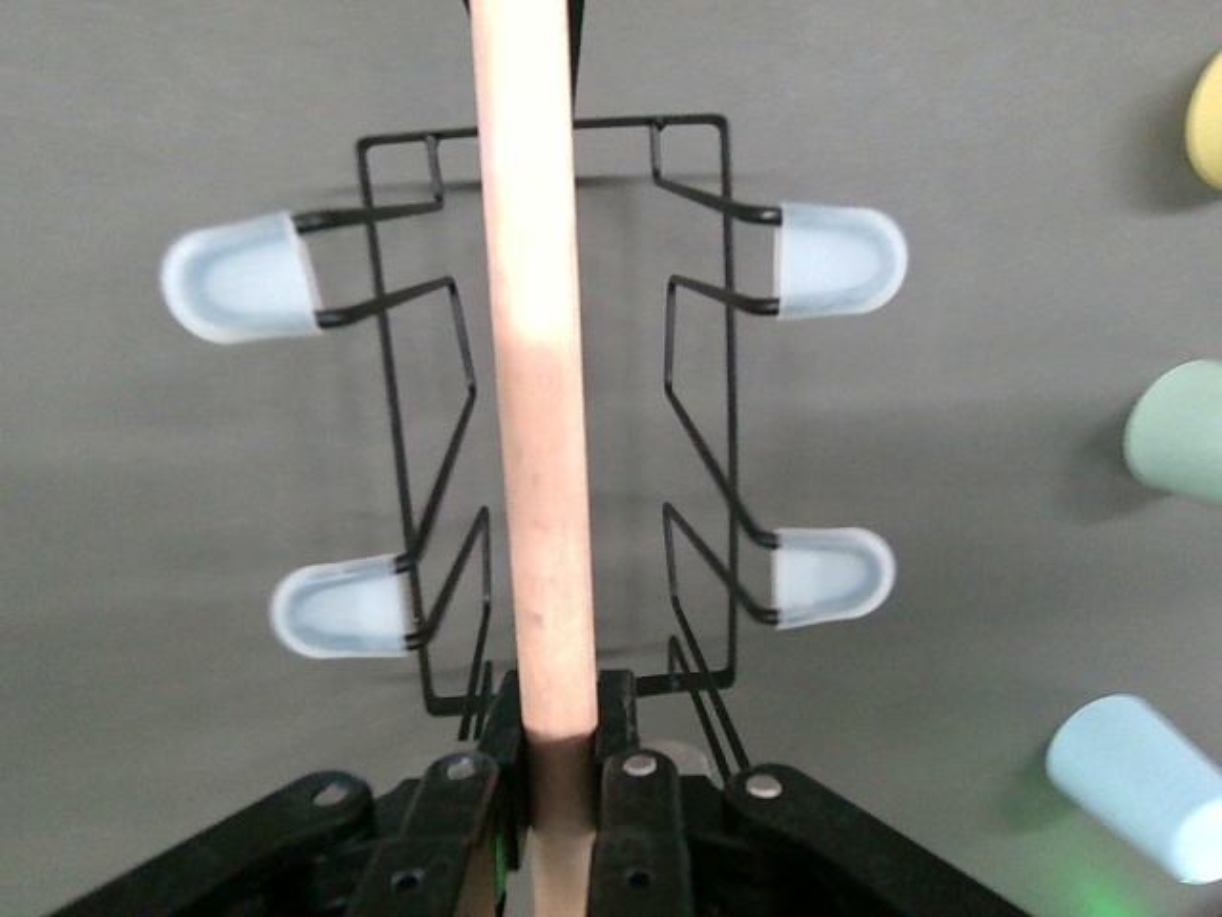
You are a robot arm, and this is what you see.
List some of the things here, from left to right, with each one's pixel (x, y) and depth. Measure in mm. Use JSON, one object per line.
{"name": "black wire rack", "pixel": [688, 671], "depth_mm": 412}
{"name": "light blue cup", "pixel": [1117, 757], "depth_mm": 448}
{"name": "light green cup", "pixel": [1173, 434], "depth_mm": 394}

